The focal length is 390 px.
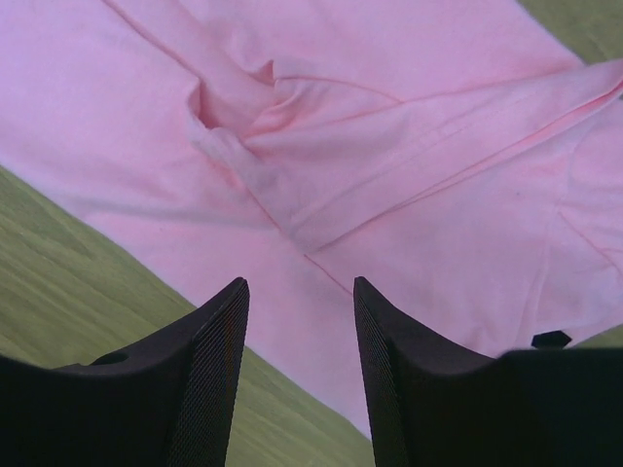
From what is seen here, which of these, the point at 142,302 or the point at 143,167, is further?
the point at 142,302

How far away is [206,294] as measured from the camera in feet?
0.729

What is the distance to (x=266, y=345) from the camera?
229 millimetres

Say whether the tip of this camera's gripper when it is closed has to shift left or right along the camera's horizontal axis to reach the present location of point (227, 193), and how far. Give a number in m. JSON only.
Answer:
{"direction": "left", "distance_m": 0.041}

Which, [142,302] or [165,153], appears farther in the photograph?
[142,302]

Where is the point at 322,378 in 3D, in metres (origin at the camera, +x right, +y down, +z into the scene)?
(0.006, 0.087, 0.234)

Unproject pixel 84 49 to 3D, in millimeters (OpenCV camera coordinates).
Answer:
(-112, -91, 185)

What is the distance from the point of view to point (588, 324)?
0.712 feet

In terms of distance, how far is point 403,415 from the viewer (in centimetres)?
6.7

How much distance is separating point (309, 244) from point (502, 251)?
0.346ft

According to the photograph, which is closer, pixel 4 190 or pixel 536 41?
pixel 536 41

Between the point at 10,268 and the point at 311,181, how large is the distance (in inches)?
7.27

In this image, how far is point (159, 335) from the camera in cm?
9.2

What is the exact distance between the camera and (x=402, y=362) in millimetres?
71

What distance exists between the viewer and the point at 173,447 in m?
0.073

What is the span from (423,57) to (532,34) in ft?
0.169

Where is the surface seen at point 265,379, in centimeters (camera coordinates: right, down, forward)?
(-3.0, 8.8, 23.6)

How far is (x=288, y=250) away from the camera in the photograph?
0.213 m

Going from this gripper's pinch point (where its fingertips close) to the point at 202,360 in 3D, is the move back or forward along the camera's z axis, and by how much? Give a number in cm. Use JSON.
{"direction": "back", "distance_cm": 5.9}

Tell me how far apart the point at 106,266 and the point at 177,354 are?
0.555 feet

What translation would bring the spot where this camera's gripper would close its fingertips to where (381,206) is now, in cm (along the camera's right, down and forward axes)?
(4.1, -3.5, 5.5)

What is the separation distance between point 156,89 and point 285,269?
0.114m

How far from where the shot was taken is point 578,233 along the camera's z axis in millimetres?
204

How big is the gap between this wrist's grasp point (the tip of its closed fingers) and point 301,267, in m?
0.066

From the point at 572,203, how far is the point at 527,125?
0.162 ft
